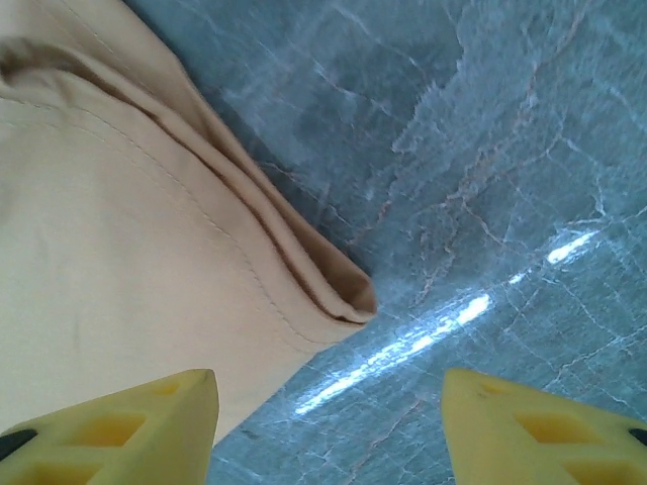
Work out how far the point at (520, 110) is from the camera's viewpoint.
10.1 cm
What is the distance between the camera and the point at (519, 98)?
10.1 cm
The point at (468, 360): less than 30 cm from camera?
Yes
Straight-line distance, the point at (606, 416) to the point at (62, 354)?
17.4 cm
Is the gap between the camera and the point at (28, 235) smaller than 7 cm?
No
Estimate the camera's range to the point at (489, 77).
10.0 cm
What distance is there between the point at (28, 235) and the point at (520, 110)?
16.0 cm
